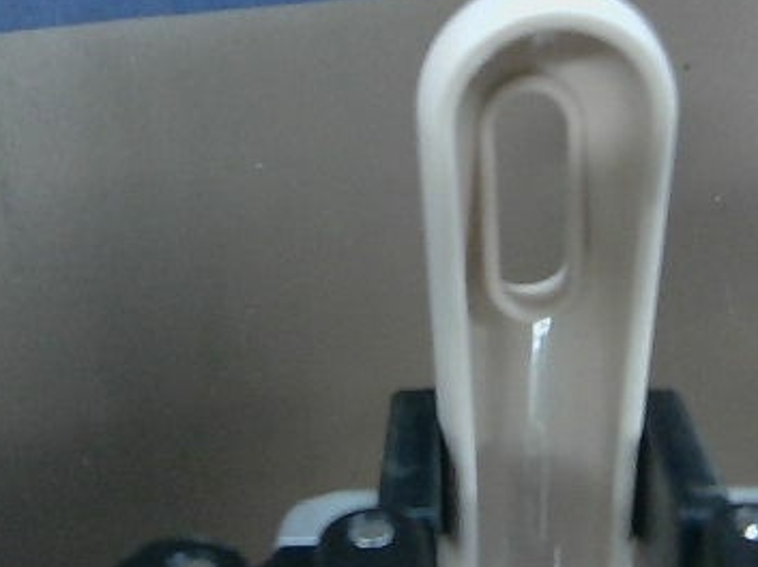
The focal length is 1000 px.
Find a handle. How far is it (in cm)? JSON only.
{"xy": [544, 355], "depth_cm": 15.8}
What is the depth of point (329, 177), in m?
0.234
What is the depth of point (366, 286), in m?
0.237
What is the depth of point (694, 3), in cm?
23.5
